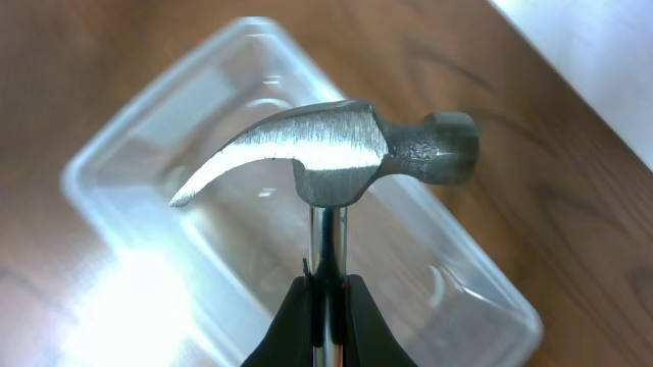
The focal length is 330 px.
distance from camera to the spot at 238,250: 324 mm.
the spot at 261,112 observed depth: 331 mm.
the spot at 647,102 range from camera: 304 mm.
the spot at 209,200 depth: 324 mm.
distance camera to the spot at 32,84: 320 mm.
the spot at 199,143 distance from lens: 326 mm.
